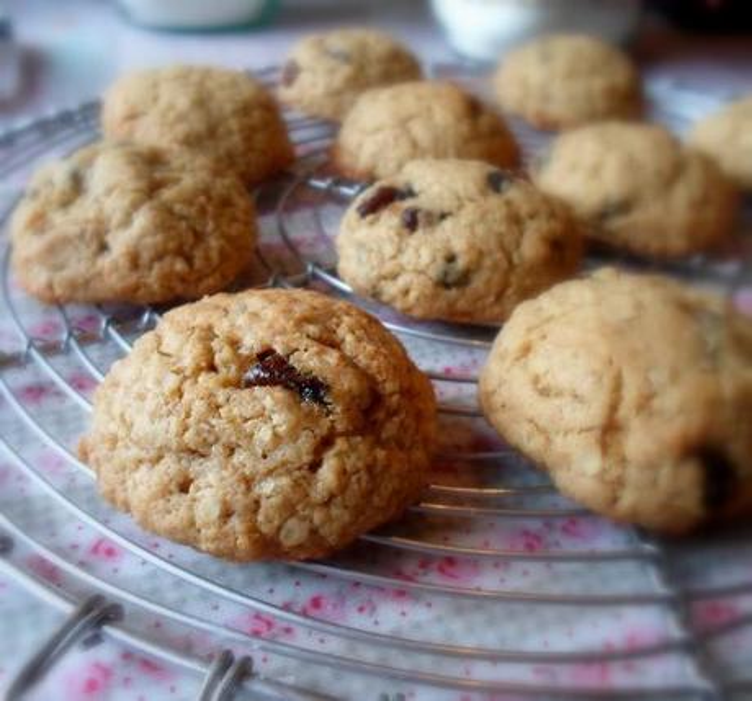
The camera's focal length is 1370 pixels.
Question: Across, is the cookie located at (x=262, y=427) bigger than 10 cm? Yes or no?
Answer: no

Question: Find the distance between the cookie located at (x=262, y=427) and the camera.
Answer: approximately 22.4 cm

